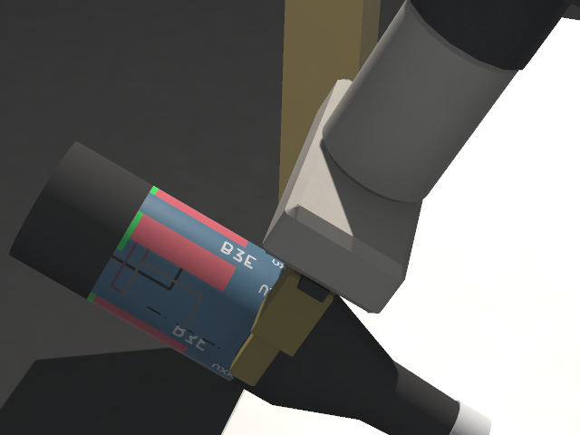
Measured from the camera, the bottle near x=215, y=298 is 0.58 m away.
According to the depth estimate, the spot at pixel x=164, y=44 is 2.92 m from the camera.
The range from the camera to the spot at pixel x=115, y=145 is 2.57 m.
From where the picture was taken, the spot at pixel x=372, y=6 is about 1.70 m away.
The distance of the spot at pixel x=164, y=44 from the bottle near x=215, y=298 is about 2.39 m.
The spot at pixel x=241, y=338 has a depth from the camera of 0.58 m.
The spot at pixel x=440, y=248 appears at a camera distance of 1.08 m.
